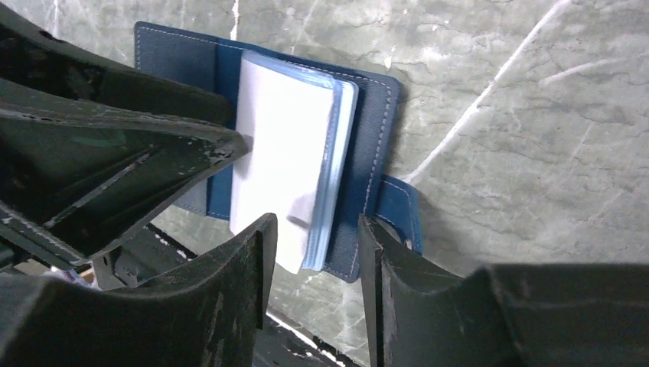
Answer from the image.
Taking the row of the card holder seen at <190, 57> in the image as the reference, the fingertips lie below it.
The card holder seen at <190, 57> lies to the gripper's left.
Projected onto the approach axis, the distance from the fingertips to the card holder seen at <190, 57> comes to 8.6cm.
